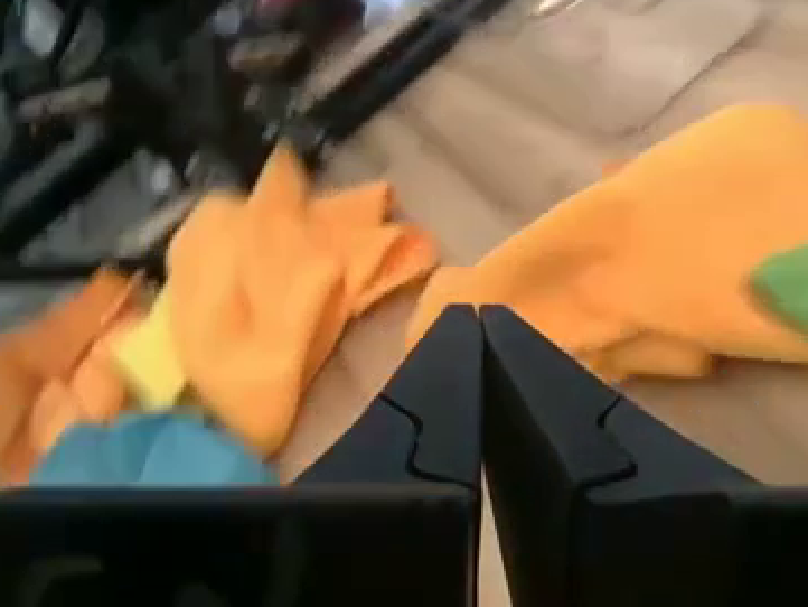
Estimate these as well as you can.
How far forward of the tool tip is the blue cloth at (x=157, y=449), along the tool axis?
9.8 in.

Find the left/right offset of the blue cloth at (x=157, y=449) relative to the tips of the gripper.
Left by 6.5 in.

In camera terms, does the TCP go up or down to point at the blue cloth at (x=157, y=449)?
Down.

